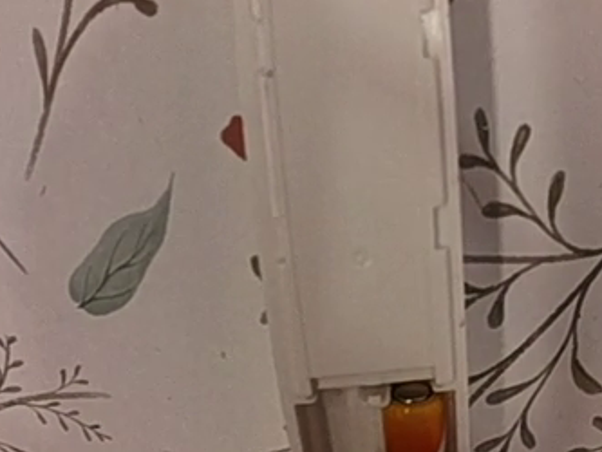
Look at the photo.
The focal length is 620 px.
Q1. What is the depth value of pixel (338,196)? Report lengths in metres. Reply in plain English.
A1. The camera sees pixel (338,196) at a depth of 0.083 metres.

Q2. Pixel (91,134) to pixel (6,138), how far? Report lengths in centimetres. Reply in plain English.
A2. The actual distance between pixel (91,134) and pixel (6,138) is close to 1.8 centimetres.

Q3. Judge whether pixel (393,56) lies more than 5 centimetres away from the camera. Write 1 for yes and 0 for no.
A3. 1

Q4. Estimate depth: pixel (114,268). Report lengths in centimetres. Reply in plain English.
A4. The camera is separated from pixel (114,268) by 11.3 centimetres.

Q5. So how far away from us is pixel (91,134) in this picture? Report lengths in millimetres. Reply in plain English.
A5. Pixel (91,134) lies at roughly 107 millimetres from the camera.

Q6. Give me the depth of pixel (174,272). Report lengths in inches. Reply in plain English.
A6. From the lens, pixel (174,272) is about 4.4 inches away.

